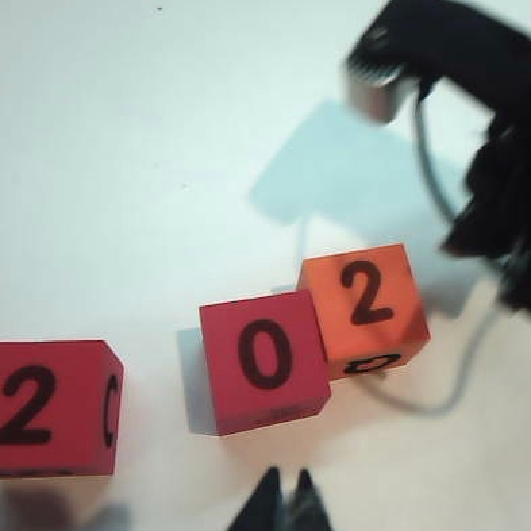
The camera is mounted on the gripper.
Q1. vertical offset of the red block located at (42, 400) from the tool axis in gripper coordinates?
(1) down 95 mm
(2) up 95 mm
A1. (1) down 95 mm

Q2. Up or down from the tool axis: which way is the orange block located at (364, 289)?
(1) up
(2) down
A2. (2) down

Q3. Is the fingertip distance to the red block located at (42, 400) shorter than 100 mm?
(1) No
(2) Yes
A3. (1) No

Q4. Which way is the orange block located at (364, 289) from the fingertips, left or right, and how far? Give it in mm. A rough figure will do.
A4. right 16 mm

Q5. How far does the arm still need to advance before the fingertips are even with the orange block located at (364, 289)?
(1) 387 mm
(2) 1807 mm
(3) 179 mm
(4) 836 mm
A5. (3) 179 mm

